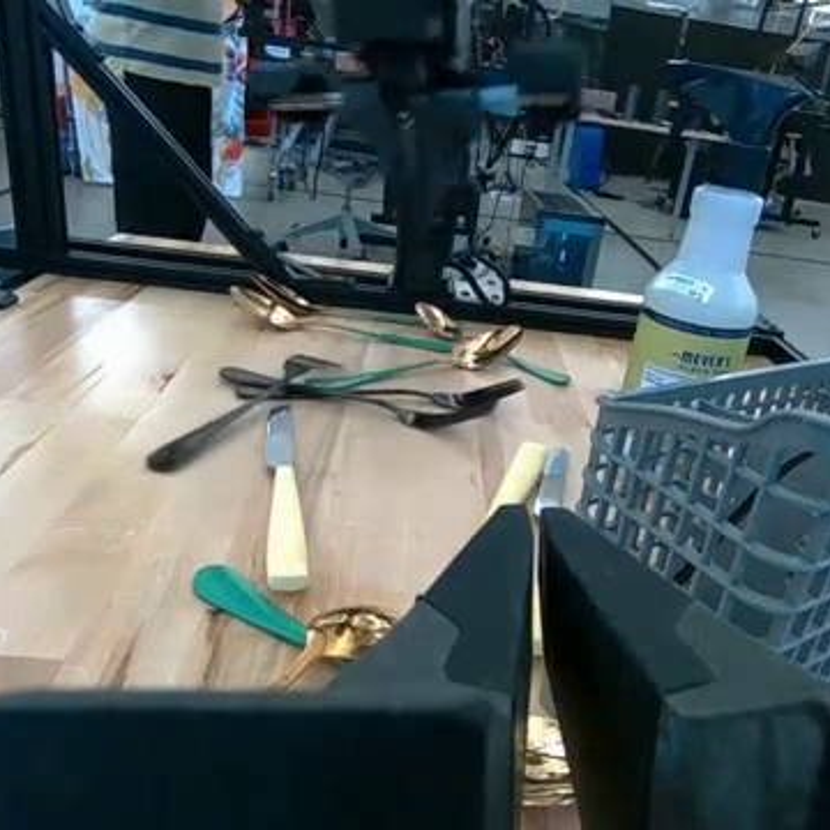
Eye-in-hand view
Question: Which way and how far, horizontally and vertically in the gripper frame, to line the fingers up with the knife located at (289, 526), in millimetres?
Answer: 101 left, 130 down

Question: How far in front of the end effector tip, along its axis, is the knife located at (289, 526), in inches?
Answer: 9.2

